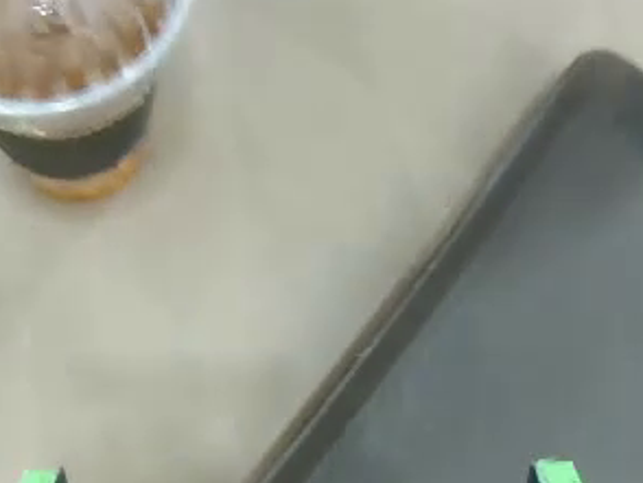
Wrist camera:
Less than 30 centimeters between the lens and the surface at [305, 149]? no
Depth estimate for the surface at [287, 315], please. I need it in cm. approximately 34.6 centimeters
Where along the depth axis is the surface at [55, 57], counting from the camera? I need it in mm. approximately 193 millimeters
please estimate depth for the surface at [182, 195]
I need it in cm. approximately 34.9 centimeters
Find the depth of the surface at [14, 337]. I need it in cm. approximately 32.1 centimeters
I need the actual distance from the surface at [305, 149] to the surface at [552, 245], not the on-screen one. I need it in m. approximately 0.129 meters
